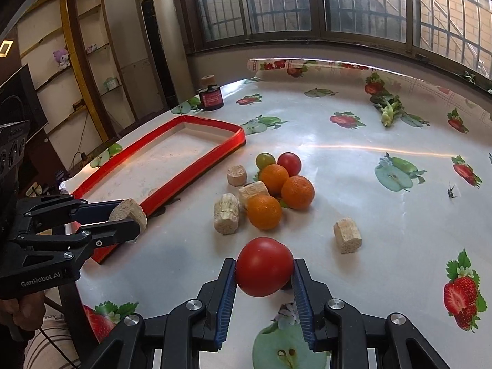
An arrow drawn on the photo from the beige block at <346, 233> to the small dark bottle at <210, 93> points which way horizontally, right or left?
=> Left
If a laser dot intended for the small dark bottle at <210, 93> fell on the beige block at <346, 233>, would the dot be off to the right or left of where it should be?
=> Right
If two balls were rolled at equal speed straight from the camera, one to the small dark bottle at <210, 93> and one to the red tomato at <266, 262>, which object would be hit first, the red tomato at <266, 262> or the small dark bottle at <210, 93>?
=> The red tomato
